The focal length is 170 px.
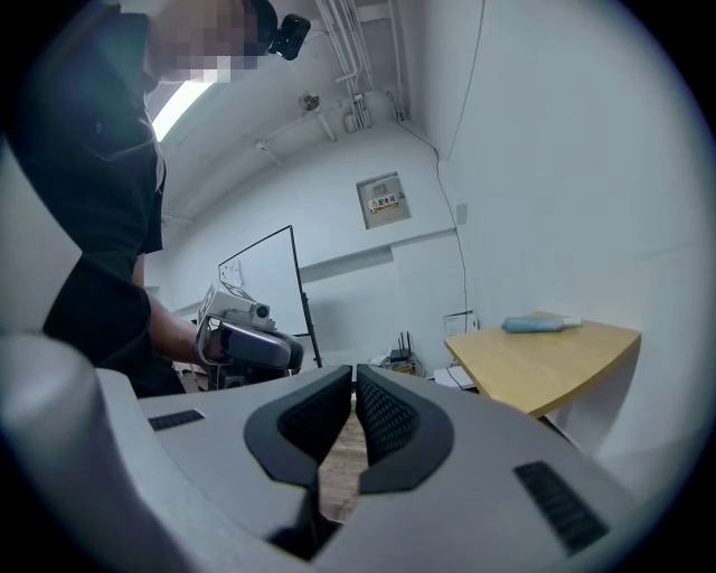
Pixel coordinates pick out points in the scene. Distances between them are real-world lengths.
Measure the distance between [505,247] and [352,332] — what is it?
1.562 m

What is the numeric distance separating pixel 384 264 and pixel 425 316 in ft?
2.149

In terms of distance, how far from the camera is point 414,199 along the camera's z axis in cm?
152.8

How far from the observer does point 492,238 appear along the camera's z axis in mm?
1039

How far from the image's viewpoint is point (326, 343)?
185.5cm

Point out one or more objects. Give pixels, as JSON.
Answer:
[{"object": "umbrella", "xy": [538, 326]}, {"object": "table", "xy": [559, 364]}]

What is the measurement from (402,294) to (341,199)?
1.186 meters

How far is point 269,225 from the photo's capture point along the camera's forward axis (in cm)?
191.7

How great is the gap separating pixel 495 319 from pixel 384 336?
1.045 meters

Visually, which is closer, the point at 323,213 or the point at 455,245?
the point at 455,245

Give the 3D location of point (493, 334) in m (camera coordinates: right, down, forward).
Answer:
(0.645, 0.236, 0.661)

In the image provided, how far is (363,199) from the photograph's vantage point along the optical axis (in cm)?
168.1

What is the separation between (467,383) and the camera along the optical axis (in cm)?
101.9

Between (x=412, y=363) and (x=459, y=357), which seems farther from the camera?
(x=412, y=363)

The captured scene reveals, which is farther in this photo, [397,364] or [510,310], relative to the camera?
[397,364]

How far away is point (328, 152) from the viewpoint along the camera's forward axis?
1752 mm

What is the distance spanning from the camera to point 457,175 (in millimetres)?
1262

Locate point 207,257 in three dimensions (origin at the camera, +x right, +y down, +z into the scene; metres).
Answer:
(-2.485, -0.439, 2.225)
